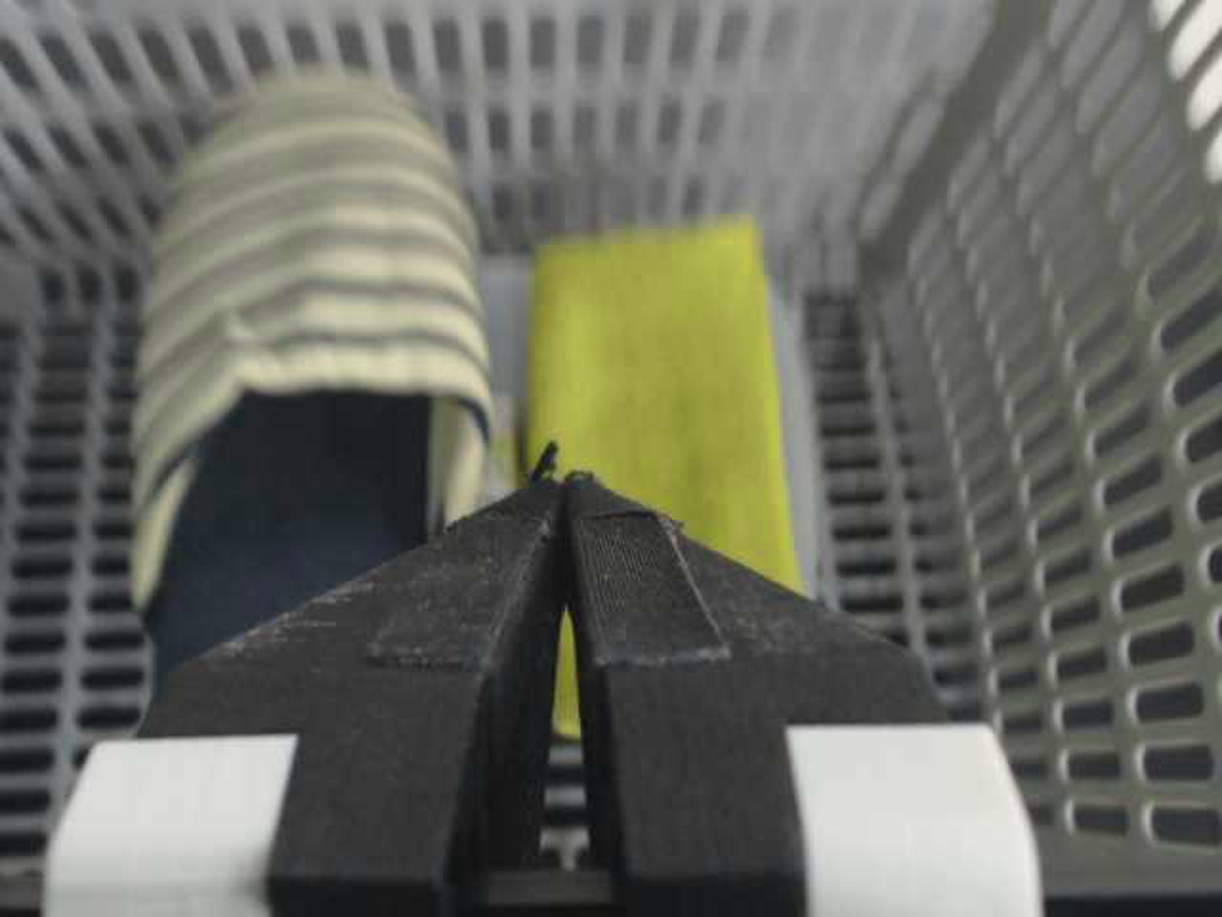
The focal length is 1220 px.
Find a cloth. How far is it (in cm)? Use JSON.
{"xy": [657, 381], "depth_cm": 37.6}
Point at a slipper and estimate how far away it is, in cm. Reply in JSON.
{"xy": [306, 287], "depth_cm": 35.6}
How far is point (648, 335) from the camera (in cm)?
38.1
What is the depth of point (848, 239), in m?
0.508
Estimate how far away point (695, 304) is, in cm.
38.2
